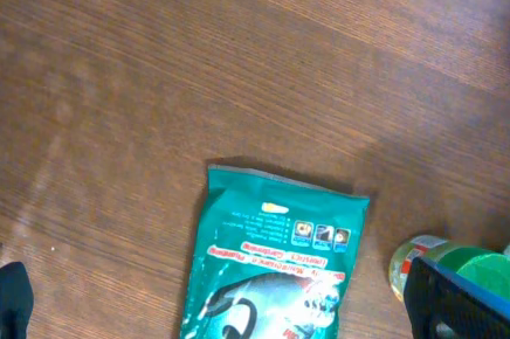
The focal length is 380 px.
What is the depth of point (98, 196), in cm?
33.1
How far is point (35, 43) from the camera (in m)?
0.340
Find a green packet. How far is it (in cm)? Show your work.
Position in the image: (281, 225)
Opposite edges: (193, 258), (346, 287)
Span in the image = sqrt((346 - 193)^2 + (287 - 258)^2) = 156 px
Physical span: about 12.9 cm
Depth = focal length * physical span / span in the image = 380 * 12.9 / 156 = 31.4 cm
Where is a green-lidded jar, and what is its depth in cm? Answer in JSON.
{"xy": [483, 265], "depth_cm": 25.6}
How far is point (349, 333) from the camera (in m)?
0.331
